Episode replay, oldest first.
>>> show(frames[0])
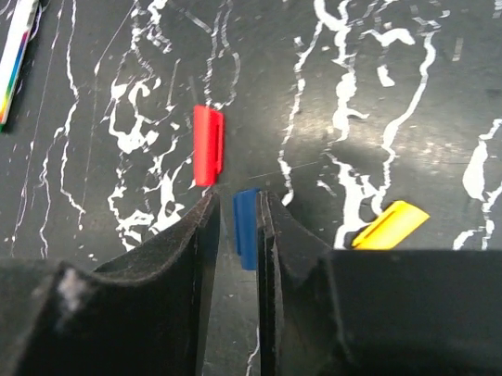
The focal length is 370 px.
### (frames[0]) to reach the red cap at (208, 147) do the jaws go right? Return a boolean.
False

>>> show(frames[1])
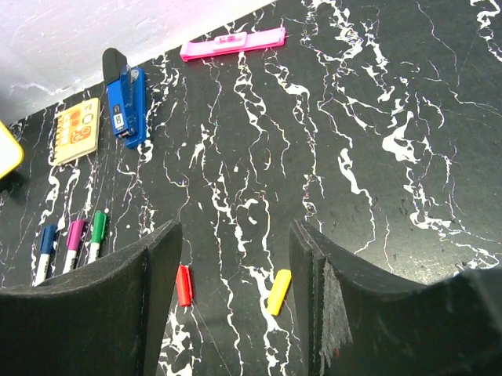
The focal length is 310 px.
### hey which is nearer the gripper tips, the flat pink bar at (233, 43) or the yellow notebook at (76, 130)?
flat pink bar

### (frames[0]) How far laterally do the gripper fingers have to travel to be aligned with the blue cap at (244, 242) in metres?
0.002 right

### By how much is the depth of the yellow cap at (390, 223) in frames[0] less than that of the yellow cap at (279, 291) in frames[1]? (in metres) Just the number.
0.106

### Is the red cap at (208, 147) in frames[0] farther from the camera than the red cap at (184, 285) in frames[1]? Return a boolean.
False

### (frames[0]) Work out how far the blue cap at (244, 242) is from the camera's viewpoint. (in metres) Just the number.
0.187

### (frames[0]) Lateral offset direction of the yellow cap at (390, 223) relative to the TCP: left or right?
right

